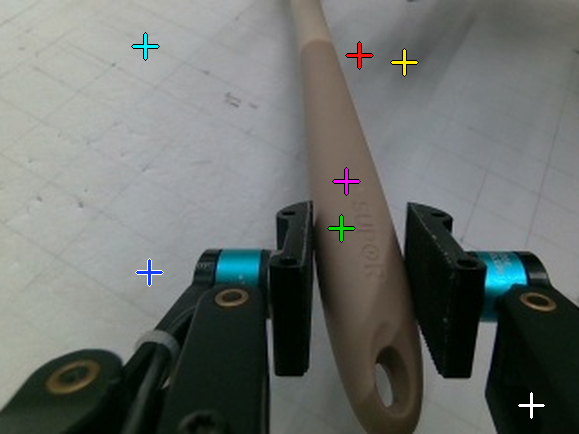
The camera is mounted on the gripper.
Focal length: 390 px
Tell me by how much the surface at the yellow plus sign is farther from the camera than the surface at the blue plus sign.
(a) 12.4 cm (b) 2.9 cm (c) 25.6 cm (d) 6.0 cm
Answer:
d
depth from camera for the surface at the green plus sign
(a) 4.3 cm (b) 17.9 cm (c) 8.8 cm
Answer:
c
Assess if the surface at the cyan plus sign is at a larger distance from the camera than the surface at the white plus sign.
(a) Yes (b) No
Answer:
a
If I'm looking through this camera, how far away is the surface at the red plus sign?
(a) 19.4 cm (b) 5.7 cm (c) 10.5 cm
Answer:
a
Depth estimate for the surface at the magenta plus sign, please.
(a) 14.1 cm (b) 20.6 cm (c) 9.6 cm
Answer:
c
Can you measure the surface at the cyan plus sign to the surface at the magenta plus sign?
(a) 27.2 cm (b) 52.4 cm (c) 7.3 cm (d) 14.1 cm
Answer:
d
